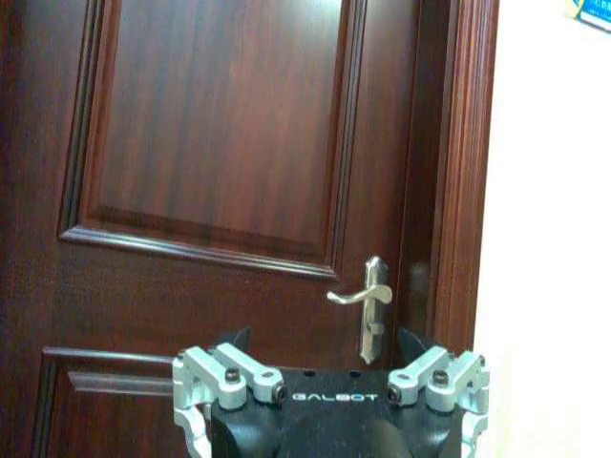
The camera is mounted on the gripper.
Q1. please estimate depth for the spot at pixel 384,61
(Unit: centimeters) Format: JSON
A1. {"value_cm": 57.5}

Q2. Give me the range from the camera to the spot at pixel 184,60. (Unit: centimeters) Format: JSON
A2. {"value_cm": 49.4}

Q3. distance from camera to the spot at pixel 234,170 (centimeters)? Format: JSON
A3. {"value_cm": 50.6}

